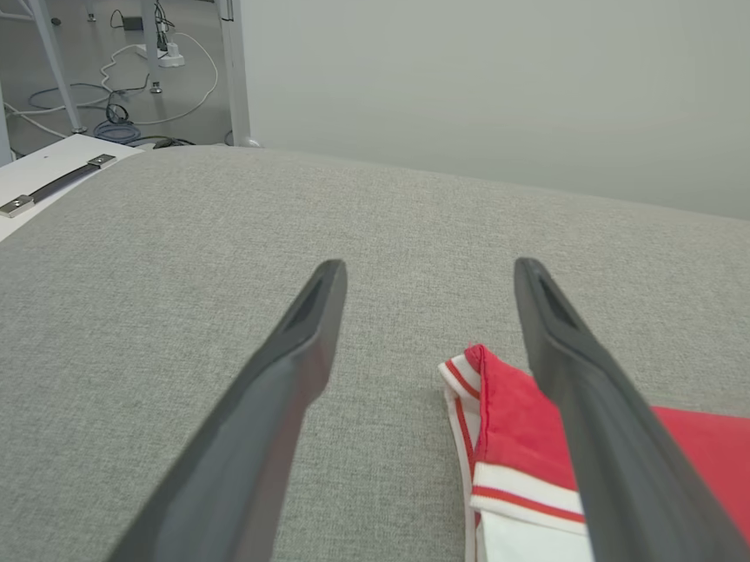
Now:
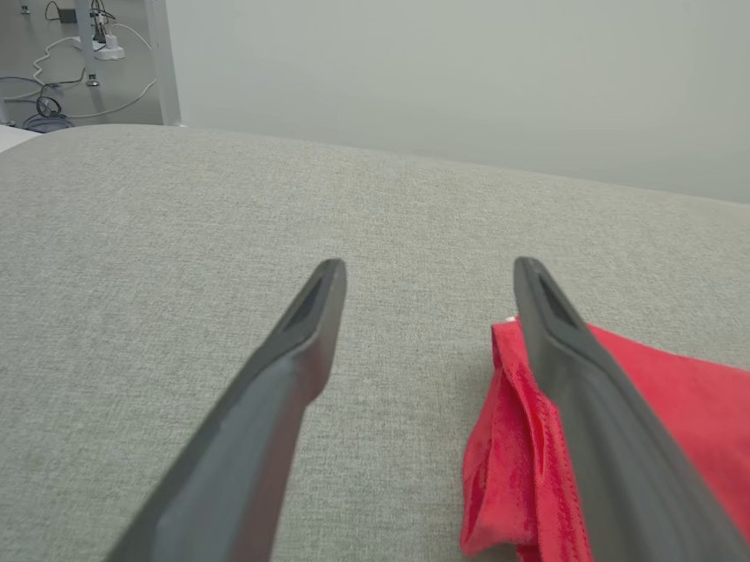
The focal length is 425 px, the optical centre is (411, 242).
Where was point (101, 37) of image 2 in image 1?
[163, 45]
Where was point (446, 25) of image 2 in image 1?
[514, 46]
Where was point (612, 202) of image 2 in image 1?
[690, 234]
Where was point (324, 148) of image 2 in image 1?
[399, 173]
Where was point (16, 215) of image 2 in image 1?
[129, 243]
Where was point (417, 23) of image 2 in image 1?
[485, 44]
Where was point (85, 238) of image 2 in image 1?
[195, 268]
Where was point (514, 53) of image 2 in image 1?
[582, 73]
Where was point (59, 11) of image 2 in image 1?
[123, 19]
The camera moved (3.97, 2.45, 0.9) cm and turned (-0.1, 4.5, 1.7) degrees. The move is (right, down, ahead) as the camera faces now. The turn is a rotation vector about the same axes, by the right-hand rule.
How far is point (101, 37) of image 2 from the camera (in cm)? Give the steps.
Match in image 1: (163, 45)
Lens distortion: too large to triangulate
Depth ~ 158.7 cm
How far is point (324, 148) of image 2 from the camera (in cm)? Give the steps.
Match in image 1: (399, 173)
Lens distortion: small
Corrected for the turn = (399, 173) rotated by (0.1, -4.5, -1.7) degrees = (363, 173)
Parallax in x = 363 - 324 = 39 px
Pixels from centre = 363 - 411 = -48 px
Depth = (focal length * move right - pixels from centre * move ahead) / parallax = (425 * 3.97 - (-48) * 0.9) / 39 = (1687.25 - (-43.2)) / 39 = 1730.45 / 39 = 44.4 cm
